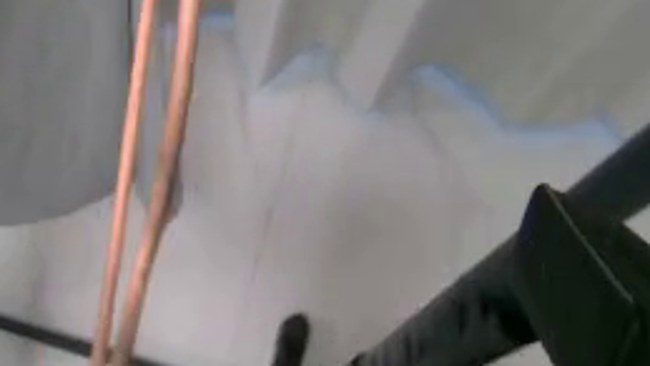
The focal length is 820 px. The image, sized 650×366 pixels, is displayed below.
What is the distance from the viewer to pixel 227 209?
119.6cm

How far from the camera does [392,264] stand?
122.9cm

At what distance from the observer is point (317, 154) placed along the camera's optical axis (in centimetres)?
127.0

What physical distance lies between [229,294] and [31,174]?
637 millimetres

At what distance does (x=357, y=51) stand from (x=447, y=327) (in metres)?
0.81

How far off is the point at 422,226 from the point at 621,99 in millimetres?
330

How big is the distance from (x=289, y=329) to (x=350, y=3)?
0.45 meters

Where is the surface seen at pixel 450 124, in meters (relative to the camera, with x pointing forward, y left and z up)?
(1.353, -0.189, 0.092)

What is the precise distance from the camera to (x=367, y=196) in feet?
4.14

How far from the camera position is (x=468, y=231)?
1.28 m

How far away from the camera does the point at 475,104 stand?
136.5 centimetres

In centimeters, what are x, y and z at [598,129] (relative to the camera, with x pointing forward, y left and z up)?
(138.2, -41.5, 8.2)

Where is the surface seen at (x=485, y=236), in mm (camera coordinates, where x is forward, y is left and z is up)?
(1290, -233, -82)

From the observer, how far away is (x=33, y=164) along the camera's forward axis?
1.711ft

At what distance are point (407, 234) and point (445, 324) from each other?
0.81m

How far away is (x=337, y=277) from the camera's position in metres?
1.20

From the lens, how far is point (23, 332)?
104.7cm
